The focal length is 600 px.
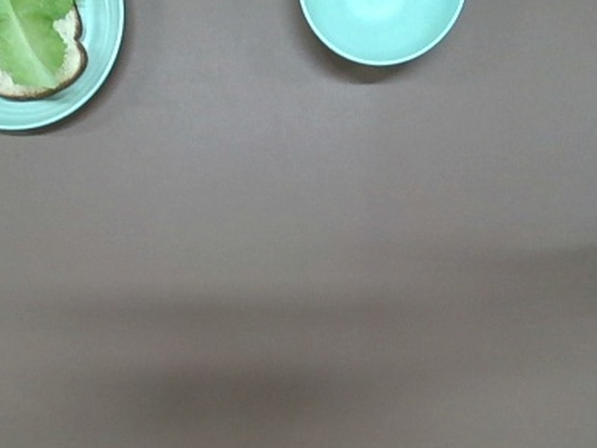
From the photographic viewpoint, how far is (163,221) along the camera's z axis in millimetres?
548

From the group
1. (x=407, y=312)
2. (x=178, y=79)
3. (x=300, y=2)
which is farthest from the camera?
(x=407, y=312)

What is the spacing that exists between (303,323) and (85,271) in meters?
0.211

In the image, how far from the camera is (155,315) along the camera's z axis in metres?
0.555

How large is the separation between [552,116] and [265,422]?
391 mm

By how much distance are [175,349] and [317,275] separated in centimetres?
15.3

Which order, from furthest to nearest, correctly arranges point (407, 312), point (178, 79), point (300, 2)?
point (407, 312) > point (178, 79) > point (300, 2)

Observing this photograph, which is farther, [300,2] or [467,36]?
[467,36]

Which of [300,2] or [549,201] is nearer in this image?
[300,2]

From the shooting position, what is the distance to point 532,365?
590 mm

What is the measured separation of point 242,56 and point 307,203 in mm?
143

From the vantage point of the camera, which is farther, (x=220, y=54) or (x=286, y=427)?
(x=286, y=427)

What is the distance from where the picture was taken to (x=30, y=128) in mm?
530

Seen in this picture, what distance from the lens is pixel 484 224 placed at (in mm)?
574

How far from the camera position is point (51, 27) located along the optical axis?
50.5cm

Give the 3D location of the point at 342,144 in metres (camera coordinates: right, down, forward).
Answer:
(0.039, -0.072, 0.556)

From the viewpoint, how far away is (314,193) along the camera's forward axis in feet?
1.830

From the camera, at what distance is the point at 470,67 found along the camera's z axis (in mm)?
560

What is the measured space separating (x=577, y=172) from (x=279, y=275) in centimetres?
29.1

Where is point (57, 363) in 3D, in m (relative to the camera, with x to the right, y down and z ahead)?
(-0.231, 0.134, 0.551)

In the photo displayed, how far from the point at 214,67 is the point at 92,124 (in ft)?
0.399

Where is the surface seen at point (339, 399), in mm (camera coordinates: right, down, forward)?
(39, 171, 577)

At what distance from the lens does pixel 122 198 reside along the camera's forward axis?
543mm
